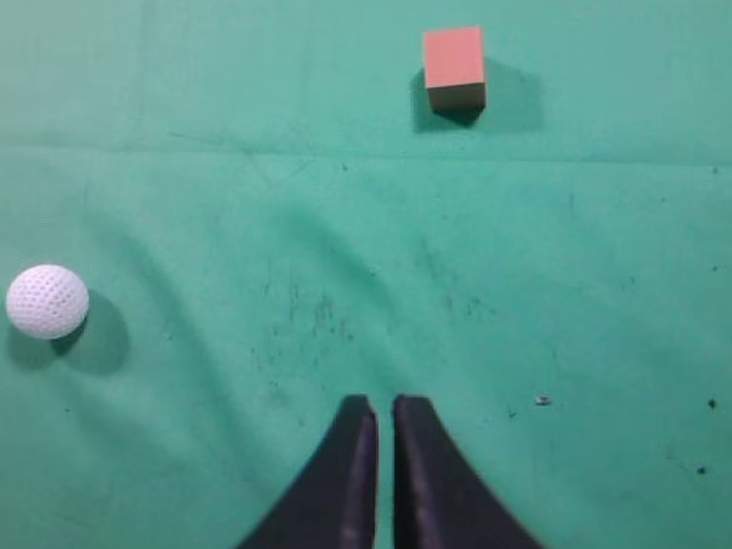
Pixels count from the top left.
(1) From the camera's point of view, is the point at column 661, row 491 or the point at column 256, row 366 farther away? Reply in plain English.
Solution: The point at column 256, row 366 is further away.
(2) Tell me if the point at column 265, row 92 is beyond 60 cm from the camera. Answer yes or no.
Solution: No
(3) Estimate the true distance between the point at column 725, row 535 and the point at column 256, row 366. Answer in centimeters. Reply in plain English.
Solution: Roughly 24.4 cm.
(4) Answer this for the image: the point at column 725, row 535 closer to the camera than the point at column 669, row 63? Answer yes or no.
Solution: Yes
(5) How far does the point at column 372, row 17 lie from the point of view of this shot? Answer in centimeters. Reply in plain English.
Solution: That's 41.6 cm.
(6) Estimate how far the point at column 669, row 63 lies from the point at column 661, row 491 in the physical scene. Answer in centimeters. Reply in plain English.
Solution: roughly 22.1 cm
